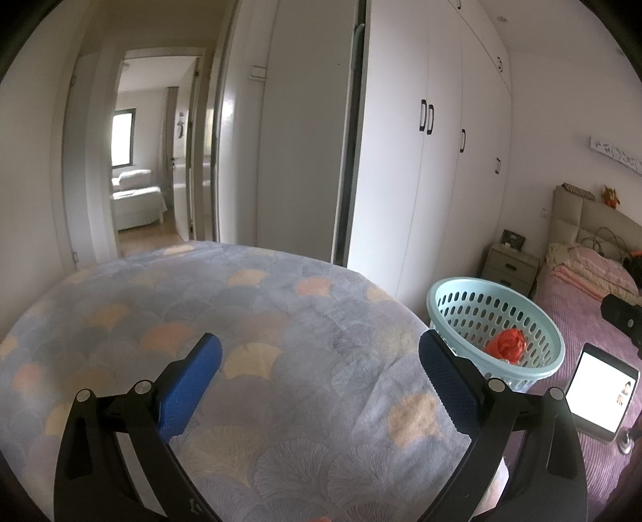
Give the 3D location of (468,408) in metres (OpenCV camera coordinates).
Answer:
(0.048, 0.047, 0.060)

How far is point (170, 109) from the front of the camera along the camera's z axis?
3329mm

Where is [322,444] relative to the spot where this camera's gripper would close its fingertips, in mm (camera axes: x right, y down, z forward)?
(1, 88, 7)

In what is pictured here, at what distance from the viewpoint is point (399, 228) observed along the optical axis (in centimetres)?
82.2

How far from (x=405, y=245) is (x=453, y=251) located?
1.920 feet

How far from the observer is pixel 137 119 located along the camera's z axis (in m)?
3.041

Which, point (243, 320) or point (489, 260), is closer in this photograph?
point (243, 320)

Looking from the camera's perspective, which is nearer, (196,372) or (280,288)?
(196,372)

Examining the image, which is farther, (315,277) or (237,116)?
(237,116)

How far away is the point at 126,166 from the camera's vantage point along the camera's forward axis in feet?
10.736

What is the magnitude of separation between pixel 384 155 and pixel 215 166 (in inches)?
26.61

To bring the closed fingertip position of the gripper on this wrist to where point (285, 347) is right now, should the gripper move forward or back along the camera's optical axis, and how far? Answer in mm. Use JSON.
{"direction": "forward", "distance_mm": 92}

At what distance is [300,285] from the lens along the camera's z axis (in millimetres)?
326

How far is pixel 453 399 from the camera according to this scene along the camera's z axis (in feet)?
0.233

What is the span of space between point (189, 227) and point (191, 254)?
7.139ft

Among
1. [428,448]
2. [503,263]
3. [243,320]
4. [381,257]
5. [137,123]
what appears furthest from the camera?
[137,123]

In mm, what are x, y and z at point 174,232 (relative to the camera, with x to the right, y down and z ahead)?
(-1881, -433, 2742)

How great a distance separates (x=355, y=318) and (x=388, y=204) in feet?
1.786

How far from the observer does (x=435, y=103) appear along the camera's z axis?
2.334ft

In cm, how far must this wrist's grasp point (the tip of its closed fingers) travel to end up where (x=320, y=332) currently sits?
12.1

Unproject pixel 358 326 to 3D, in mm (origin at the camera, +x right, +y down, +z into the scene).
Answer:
(41, 65, 261)

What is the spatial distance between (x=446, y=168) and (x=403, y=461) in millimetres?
1081

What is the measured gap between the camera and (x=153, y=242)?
2.385 m

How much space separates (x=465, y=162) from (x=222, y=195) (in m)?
1.178

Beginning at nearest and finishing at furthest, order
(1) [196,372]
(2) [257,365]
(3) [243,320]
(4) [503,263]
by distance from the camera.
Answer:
(1) [196,372], (2) [257,365], (3) [243,320], (4) [503,263]

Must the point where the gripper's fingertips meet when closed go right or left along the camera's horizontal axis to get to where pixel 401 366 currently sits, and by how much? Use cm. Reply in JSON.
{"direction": "right", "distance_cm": 7.5}

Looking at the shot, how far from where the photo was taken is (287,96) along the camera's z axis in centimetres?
74.0
